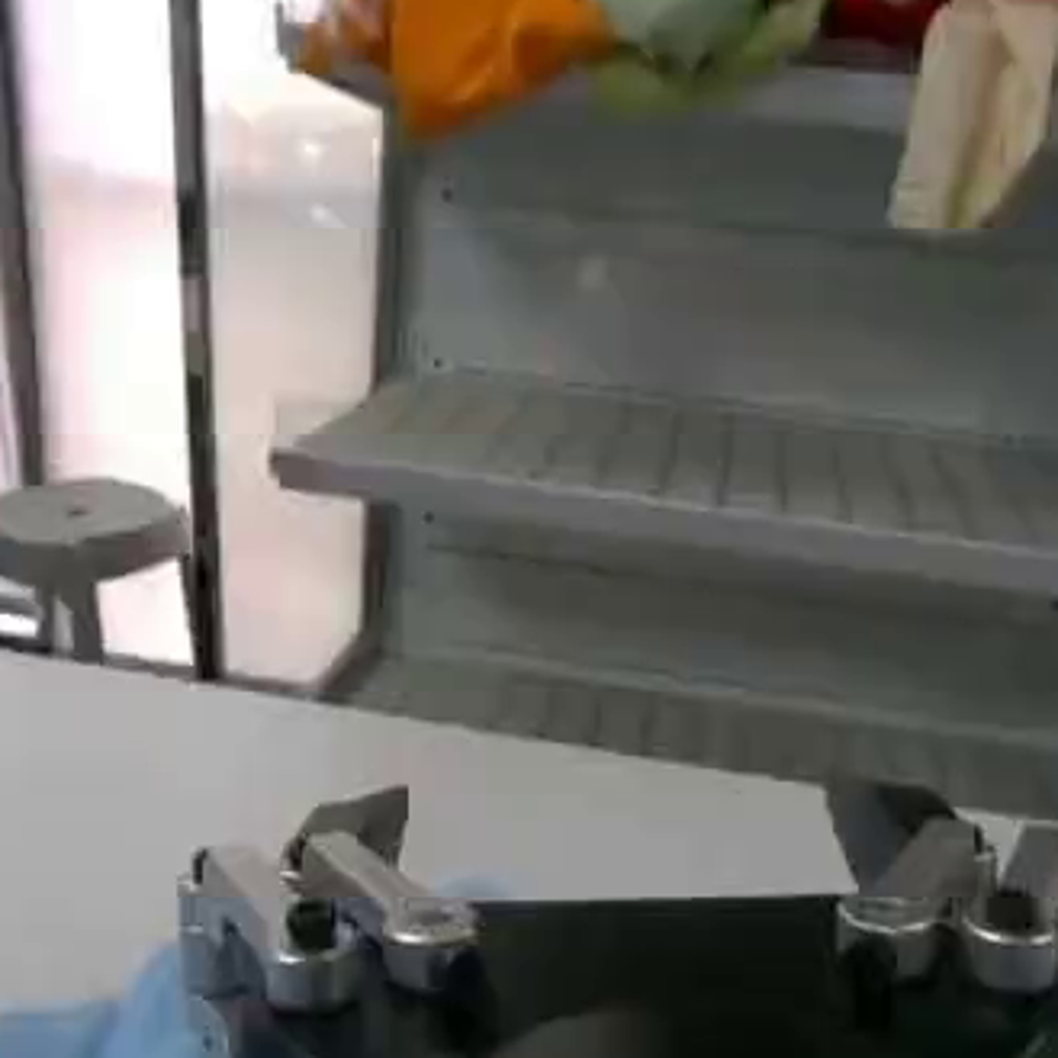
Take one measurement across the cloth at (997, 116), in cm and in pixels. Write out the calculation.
Actual span ~ 10.0 cm
Endpoints: (914, 95), (1045, 128)
Apparent span = sqrt((1045 - 914)**2 + (128 - 95)**2) = 135 px
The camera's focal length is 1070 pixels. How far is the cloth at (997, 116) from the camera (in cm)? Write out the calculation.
Depth = focal length * actual span / apparent span = 1070 * 10.0 / 135 = 79.3 cm
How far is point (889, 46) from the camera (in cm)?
83.5
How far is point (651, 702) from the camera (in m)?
1.39
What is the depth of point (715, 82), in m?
0.81
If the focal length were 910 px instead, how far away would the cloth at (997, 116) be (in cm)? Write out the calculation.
Depth = focal length * actual span / apparent span = 910 * 10.0 / 135 = 67.4 cm
